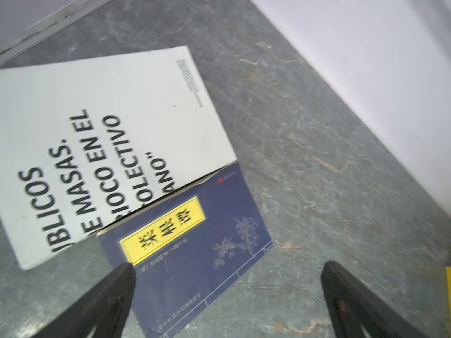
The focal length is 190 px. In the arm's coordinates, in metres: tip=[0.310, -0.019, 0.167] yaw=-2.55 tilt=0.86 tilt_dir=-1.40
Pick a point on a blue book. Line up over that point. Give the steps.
Blue book: at (196, 238)
Spot straight below the gripper: (169, 249)
Gap right in the image ≈ 0.031 m
Gap up in the image ≈ 0.010 m
Image right, in the arm's axes = (cos(yaw), sin(yaw)) = (cos(-2.55), sin(-2.55)) = (-0.830, -0.558)
Image up, in the arm's axes = (-sin(yaw), cos(yaw)) = (0.558, -0.830)
Move = gap right × image right + gap up × image up = 0.031 × (-0.830, -0.558) + 0.010 × (0.558, -0.830) = (-0.020, -0.026) m
New position = tip + move = (0.310, -0.019) + (-0.020, -0.026) = (0.290, -0.045) m
Length of the move = √((-0.020)² + (-0.026)²) = 0.033 m
Lined up before the move (within 0.02 m)? 0.033 ≥ 0.02, so no
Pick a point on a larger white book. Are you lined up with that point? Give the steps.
Larger white book: at (90, 135)
Spot straight below the gripper: (169, 249)
Gap right in the image ≈ -0.089 m
Gap up in the image ≈ 0.103 m
Image right, in the arm's axes = (cos(yaw), sin(yaw)) = (cos(-2.55), sin(-2.55)) = (-0.830, -0.558)
Image up, in the arm's axes = (-sin(yaw), cos(yaw)) = (0.558, -0.830)
Move = gap right × image right + gap up × image up = -0.089 × (-0.830, -0.558) + 0.103 × (0.558, -0.830) = (0.131, -0.036) m
New position = tip + move = (0.310, -0.019) + (0.131, -0.036) = (0.441, -0.055) m
Length of the move = √(0.131² + (-0.036)²) = 0.136 m
Lined up (within 0.02 m)? 0.136 ≥ 0.02, so no
